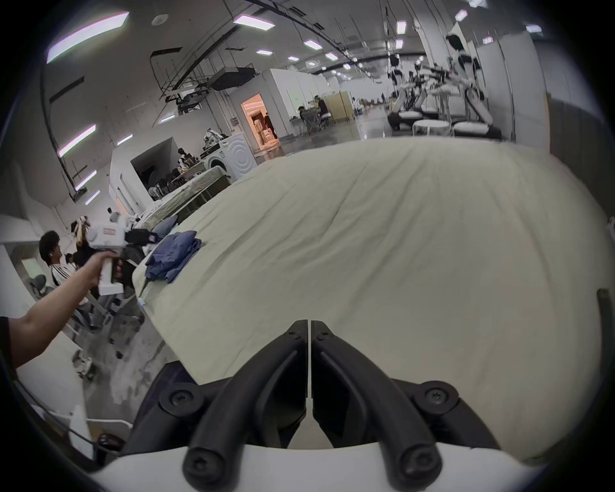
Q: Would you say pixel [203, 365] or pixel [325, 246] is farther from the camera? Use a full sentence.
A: Of the pair pixel [203, 365] and pixel [325, 246], the one farther out is pixel [325, 246].
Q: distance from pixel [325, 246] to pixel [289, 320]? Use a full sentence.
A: The direct distance between pixel [325, 246] and pixel [289, 320] works out to 13.7 centimeters.
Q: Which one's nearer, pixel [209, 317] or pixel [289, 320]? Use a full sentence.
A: Between pixel [209, 317] and pixel [289, 320], the lens is nearest to pixel [289, 320].
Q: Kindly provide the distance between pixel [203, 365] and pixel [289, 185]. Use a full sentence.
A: A straight line from pixel [203, 365] to pixel [289, 185] would be 56.3 centimeters long.
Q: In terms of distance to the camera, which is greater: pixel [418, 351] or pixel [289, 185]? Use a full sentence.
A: Given pixel [418, 351] and pixel [289, 185], the farther one from the lens is pixel [289, 185].
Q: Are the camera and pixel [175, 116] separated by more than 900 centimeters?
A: no
